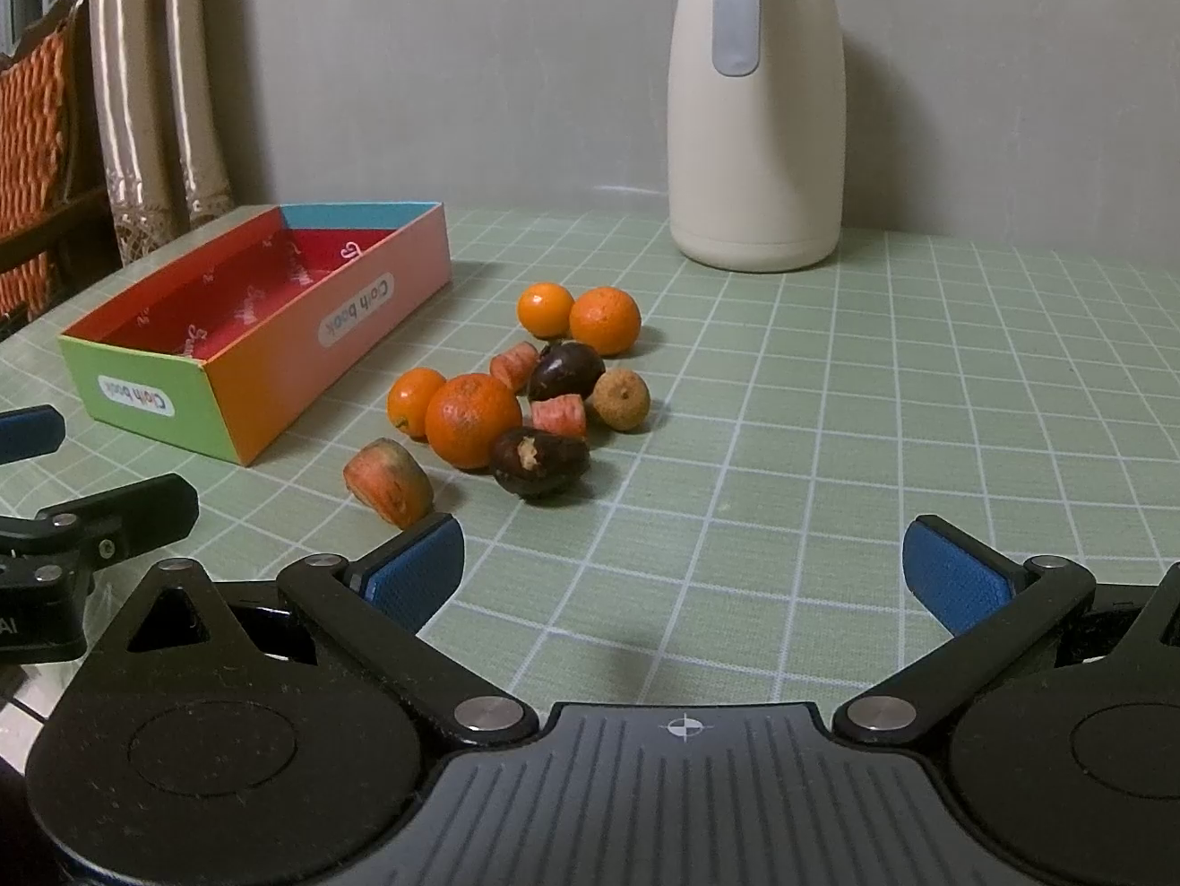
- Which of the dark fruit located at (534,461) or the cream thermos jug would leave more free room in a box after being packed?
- The dark fruit.
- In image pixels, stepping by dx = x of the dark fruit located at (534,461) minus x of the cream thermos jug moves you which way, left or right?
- Left.
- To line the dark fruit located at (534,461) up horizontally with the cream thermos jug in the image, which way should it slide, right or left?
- Right.
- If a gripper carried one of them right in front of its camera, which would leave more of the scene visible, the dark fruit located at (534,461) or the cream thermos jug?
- The dark fruit.
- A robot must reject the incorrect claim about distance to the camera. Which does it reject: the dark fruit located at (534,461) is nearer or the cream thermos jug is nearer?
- The cream thermos jug is nearer.
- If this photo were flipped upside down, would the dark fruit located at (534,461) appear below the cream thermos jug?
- No.
